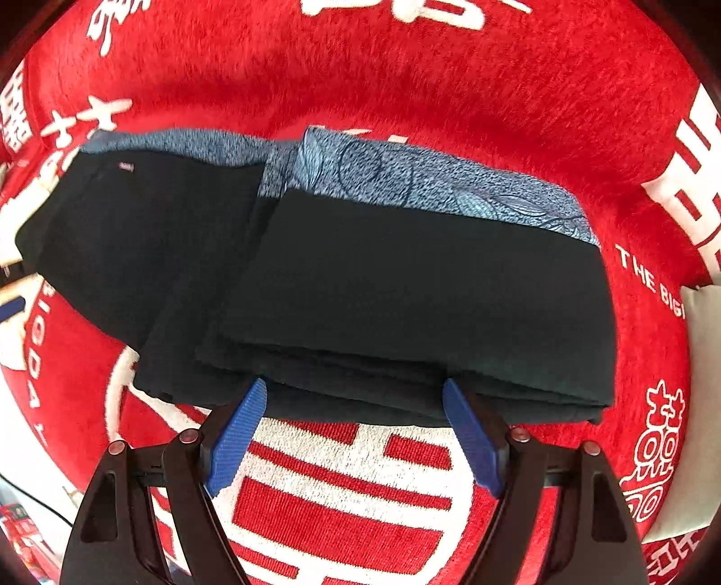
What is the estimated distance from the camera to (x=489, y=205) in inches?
5.12

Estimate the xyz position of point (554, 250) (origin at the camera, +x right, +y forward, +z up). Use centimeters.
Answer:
(10.9, 12.2, 3.0)

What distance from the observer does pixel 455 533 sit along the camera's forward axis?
110 millimetres

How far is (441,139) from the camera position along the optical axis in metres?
0.195

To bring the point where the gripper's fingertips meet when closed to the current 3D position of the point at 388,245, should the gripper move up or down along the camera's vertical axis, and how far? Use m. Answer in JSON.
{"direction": "up", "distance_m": 0.062}

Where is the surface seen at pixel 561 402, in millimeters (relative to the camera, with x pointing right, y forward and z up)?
(100, 101, -48)

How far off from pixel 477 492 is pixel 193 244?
0.225 metres

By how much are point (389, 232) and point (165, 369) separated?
0.136 m

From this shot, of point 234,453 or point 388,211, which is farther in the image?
point 388,211

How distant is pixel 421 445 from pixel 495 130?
0.785ft

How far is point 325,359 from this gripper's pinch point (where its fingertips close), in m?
0.028

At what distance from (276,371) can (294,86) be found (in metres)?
0.239

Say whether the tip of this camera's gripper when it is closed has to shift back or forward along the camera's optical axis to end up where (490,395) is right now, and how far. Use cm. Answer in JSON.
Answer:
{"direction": "back", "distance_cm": 2.5}

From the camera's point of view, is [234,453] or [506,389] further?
[506,389]

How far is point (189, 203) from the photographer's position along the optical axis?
6.40 inches

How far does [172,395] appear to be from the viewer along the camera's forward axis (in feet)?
0.391

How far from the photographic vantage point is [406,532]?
11.0cm

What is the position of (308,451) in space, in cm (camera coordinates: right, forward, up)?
(-2.4, 12.6, -7.5)

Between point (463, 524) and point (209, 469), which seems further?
point (463, 524)

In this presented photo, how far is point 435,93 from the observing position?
16.6 centimetres

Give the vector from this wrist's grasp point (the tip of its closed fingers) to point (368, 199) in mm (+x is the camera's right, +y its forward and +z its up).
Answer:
(5, 3, 89)

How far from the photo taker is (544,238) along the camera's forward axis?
12.6 centimetres

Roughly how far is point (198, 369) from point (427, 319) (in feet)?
0.367

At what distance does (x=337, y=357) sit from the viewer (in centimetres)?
10.8

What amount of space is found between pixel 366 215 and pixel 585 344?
0.419 ft
